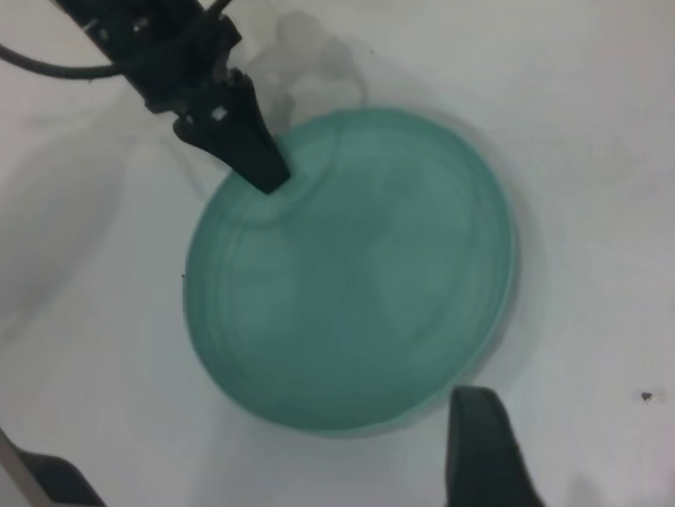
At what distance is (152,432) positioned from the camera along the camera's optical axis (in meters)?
0.417

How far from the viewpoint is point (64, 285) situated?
0.487 meters

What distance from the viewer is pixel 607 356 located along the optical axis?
344mm

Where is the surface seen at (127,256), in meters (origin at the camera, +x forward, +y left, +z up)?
(0.476, 0.145, -0.002)

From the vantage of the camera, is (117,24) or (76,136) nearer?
(117,24)

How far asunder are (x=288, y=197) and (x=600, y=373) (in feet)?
0.681

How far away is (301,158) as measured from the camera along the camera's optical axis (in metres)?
0.439

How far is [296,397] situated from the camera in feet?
1.249

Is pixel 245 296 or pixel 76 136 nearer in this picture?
pixel 245 296

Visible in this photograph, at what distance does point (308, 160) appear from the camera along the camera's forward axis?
0.438 metres

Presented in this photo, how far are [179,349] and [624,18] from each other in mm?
331

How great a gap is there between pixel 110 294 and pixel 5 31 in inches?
12.26

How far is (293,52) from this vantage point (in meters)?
0.491

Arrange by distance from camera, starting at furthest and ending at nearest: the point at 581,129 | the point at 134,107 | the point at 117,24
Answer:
the point at 134,107
the point at 581,129
the point at 117,24

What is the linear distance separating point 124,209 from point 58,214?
6.0 centimetres

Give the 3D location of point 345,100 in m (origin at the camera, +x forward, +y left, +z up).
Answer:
(0.459, -0.005, 0.101)

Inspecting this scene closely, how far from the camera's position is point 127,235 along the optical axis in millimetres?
484

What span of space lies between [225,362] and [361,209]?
0.122 meters

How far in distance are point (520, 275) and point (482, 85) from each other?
126 millimetres

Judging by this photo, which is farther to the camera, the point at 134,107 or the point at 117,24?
the point at 134,107

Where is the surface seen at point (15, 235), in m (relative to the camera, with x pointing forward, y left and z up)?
(0.523, 0.244, 0.014)

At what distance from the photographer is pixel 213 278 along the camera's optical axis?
0.432 meters

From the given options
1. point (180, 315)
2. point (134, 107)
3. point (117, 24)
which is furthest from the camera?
point (134, 107)
